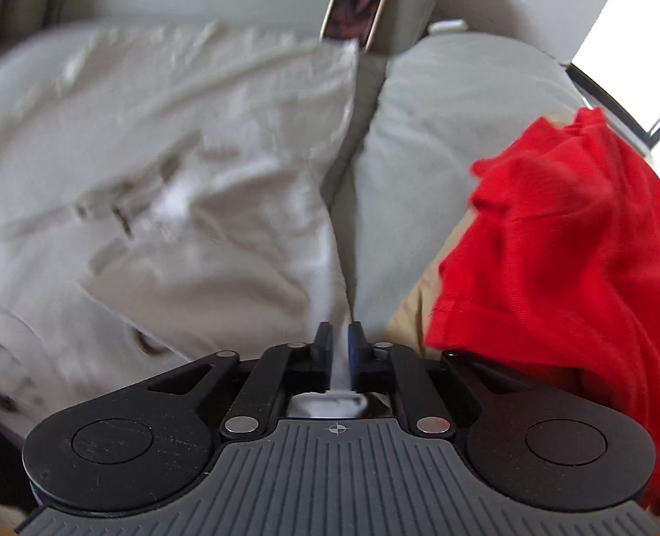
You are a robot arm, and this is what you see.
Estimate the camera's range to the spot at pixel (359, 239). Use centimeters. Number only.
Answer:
23.4
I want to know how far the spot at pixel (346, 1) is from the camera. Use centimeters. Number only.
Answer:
37.6
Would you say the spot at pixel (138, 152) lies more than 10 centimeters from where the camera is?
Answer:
Yes
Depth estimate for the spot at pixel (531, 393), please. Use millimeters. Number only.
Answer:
62
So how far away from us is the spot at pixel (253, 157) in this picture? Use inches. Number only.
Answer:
10.6
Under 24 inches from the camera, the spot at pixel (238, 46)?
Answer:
Yes
